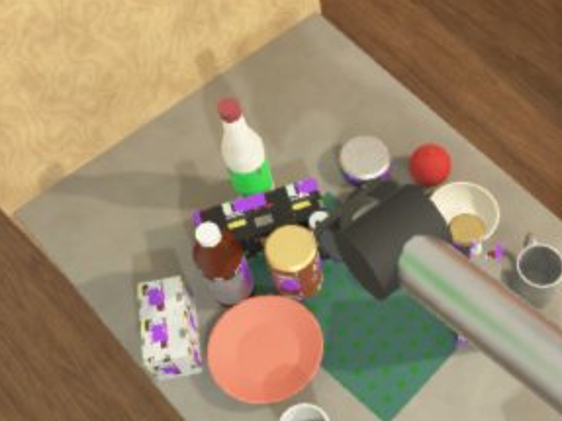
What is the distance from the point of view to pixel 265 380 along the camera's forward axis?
1.067m

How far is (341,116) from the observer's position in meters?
1.294

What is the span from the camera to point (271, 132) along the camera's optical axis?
4.251 feet

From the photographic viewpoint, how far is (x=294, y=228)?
1.067 meters

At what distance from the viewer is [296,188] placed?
1154 mm

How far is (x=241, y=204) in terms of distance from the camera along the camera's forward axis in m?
1.153

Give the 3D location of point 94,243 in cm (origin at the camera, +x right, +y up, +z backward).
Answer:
(-28.8, -5.5, -122.9)

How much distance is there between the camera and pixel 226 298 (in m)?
1.107

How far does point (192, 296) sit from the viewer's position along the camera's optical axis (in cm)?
114.5

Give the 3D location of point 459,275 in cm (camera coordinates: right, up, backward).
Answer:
(14.6, -5.3, -59.4)

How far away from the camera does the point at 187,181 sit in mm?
1267

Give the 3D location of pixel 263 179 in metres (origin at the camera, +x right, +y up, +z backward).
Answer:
(-0.025, 0.046, -1.152)
